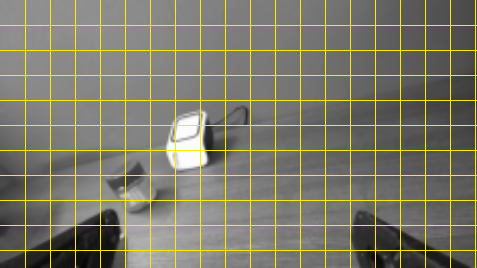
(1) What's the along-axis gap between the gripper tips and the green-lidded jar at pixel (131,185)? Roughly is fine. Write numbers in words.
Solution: Twenty-eight centimetres.
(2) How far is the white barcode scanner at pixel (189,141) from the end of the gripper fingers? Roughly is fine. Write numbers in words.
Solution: Forty-three centimetres.
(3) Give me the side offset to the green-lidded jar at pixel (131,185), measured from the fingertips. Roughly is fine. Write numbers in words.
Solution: Nineteen centimetres to the left.
